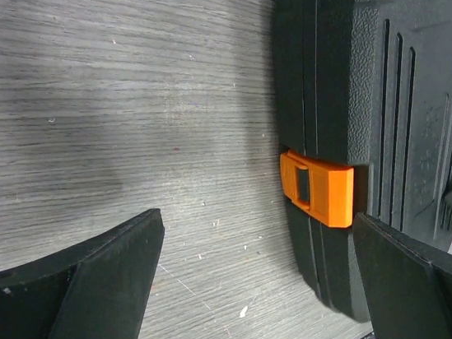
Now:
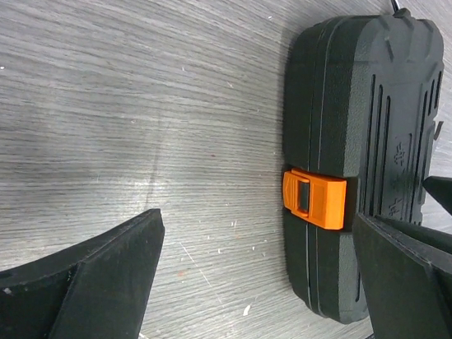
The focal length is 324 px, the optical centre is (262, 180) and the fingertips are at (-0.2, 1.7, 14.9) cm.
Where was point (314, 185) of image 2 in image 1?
[314, 173]
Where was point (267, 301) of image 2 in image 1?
[270, 299]
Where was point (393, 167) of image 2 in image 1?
[421, 140]
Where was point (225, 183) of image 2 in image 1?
[198, 180]
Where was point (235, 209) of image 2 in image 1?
[215, 208]
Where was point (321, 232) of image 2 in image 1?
[325, 228]
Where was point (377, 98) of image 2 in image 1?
[393, 53]
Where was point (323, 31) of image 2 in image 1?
out of view
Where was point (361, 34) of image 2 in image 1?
out of view
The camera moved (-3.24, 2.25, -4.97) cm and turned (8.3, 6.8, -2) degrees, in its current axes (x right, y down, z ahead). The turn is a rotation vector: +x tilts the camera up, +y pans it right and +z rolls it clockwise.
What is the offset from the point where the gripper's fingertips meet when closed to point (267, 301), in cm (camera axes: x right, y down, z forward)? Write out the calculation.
Match in image 1: (270, 299)
Lens distortion: small
Corrected for the turn = (270, 299) rotated by (-8.3, -6.8, 2) degrees = (225, 356)
Parallax in y = 356 - 301 = 55 px
Pixels from centre = 356 - 180 = 176 px
Depth = (focal length * move down - pixels from centre * move ahead) / parallax = (324 * 2.25 - 176 * (-4.97)) / 55 = (729 - (-874.72)) / 55 = 1603.72 / 55 = 29.2 cm
Right of the camera = (x - centre x) * depth / focal length = (267 - 262) * 29.2 / 324 = 0.5 cm
Down from the camera = (y - centre y) * depth / focal length = (301 - 180) * 29.2 / 324 = 10.9 cm
From the fingertips = (right, down, depth) - fingertips = (0.5, 10.9, 29.2) - (-0.2, 1.7, 14.9) = (0.7, 9.2, 14.3) cm
Would the fingertips close on that exact spot? no
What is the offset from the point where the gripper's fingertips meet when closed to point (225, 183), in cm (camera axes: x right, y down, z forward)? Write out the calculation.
Match in image 1: (198, 180)
Lens distortion: small
Corrected for the turn = (198, 180) rotated by (-8.3, -6.8, 2) degrees = (155, 225)
Parallax in x = 155 - 225 = -70 px
Pixels from centre = 155 - 262 = -107 px
Depth = (focal length * move right - pixels from centre * move ahead) / parallax = (324 * (-3.24) - (-107) * (-4.97)) / (-70) = (-1049.76 - 531.79) / (-70) = -1581.55 / (-70) = 22.6 cm
Right of the camera = (x - centre x) * depth / focal length = (225 - 262) * 22.6 / 324 = -2.6 cm
Down from the camera = (y - centre y) * depth / focal length = (183 - 180) * 22.6 / 324 = 0.2 cm
From the fingertips = (right, down, depth) - fingertips = (-2.6, 0.2, 22.6) - (-0.2, 1.7, 14.9) = (-2.4, -1.5, 7.7) cm
Would the fingertips close on that exact spot? no
